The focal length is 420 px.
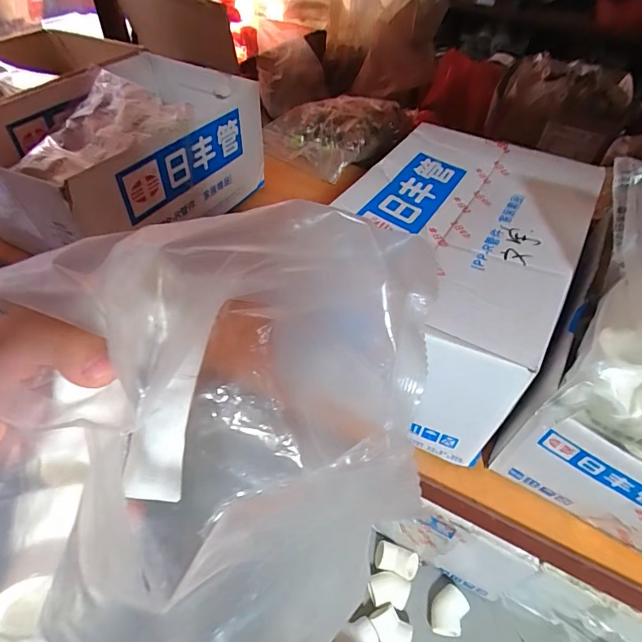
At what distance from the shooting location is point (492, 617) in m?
0.549

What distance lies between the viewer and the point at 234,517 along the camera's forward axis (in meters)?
0.109

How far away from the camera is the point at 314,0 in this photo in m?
0.825

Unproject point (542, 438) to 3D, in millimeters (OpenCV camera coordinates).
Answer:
(152, 81, 290)

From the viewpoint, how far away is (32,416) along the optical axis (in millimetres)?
168

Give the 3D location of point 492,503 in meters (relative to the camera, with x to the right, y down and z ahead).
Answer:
(0.140, 0.150, 0.345)

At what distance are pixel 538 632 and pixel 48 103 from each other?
35.88 inches

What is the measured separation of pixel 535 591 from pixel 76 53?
3.453 ft

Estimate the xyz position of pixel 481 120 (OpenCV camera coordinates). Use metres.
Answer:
(0.303, -0.380, 0.798)

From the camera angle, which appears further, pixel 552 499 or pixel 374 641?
pixel 374 641

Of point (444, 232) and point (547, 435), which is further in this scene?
point (444, 232)

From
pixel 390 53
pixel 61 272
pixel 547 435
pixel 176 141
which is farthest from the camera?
pixel 390 53

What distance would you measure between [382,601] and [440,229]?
0.473m

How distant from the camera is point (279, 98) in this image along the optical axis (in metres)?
0.750

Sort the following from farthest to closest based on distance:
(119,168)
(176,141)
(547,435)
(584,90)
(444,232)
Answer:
1. (584,90)
2. (176,141)
3. (119,168)
4. (444,232)
5. (547,435)

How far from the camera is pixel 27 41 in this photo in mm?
676

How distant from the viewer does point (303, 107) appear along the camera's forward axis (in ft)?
2.310

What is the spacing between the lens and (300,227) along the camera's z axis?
0.149 metres

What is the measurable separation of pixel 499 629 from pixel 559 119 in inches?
29.47

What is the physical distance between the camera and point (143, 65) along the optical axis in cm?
60.5

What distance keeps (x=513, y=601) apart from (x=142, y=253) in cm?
64.6

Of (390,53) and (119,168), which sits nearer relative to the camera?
(119,168)

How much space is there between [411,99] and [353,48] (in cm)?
17.4
